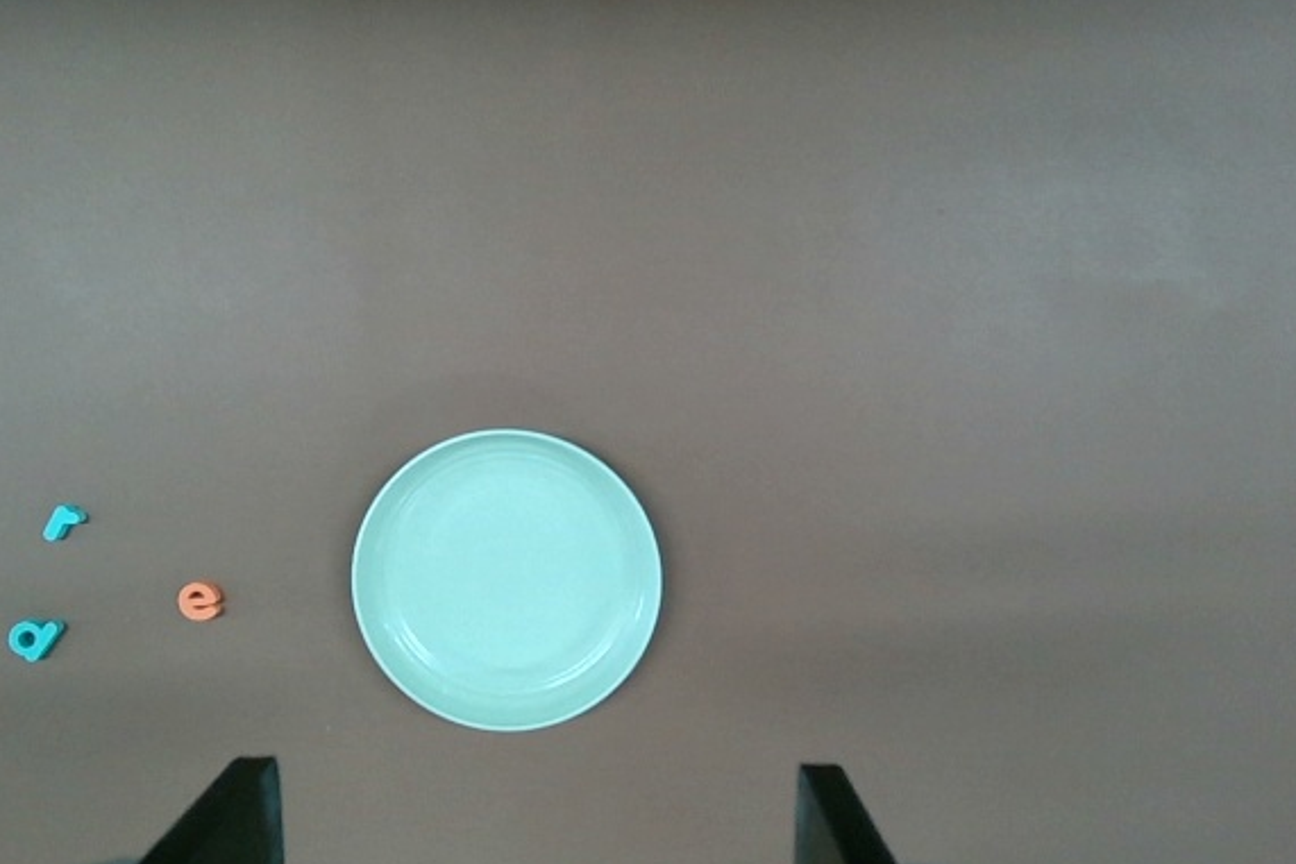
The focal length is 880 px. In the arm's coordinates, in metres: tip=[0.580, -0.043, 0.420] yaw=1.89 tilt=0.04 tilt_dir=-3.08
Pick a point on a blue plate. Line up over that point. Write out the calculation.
Blue plate: at (505, 561)
Spot straight below the gripper: (576, 505)
Offset right in the picture ≈ -0.048 m
Offset up in the picture ≈ -0.038 m
Picture right, in the arm's axes = (cos(yaw), sin(yaw)) = (cos(1.89), sin(1.89)) = (-0.314, 0.949)
Picture up, in the arm's axes = (-sin(yaw), cos(yaw)) = (-0.949, -0.314)
Move = offset right × picture right + offset up × picture up = -0.048 × (-0.314, 0.949) + (-0.038) × (-0.949, -0.314) = (0.051, -0.034) m
Target = tip + move = (0.580, -0.043) + (0.051, -0.034) = (0.631, -0.077) m
Length of the move = √(0.051² + (-0.034)²) = 0.061 m
Already lined up (within 0.02 m)? 0.061 ≥ 0.02, so no
